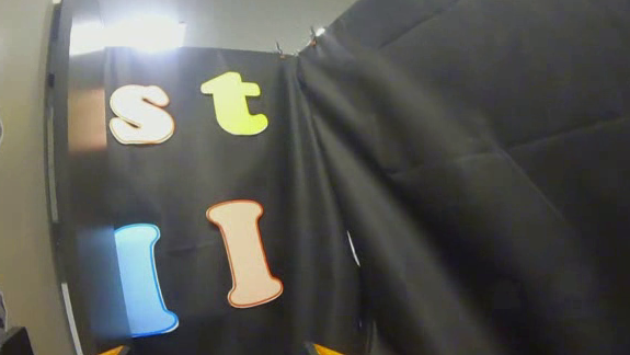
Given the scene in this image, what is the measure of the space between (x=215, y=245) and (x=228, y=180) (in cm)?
20.7

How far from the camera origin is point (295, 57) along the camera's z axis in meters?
1.258

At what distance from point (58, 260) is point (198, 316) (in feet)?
1.844

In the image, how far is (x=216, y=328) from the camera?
0.742 m

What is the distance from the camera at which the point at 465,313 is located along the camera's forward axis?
2.204 ft

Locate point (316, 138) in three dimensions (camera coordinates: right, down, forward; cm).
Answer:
(0.7, -13.8, 109.6)

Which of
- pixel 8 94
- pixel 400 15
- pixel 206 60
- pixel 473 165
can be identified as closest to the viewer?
pixel 8 94

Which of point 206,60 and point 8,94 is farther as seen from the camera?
point 206,60

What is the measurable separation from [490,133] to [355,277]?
57.3 centimetres

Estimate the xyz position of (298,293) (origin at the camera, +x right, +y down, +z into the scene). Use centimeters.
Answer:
(-3.3, 36.0, 92.2)

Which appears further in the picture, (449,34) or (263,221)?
(263,221)

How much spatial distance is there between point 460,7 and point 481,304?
0.701 m

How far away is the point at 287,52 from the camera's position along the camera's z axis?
1.352m

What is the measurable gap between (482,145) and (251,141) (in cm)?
64.0

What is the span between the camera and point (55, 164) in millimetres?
251

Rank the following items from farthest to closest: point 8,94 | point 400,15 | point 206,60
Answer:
point 206,60 > point 400,15 > point 8,94

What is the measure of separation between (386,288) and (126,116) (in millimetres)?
836

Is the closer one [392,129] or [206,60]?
[392,129]

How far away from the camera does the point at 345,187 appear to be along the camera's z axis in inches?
38.27

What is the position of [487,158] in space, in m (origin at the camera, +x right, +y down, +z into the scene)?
(0.354, -0.049, 0.648)

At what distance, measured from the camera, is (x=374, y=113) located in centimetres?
91.1

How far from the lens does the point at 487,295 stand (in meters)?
0.636

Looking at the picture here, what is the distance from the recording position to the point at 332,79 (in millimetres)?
1061
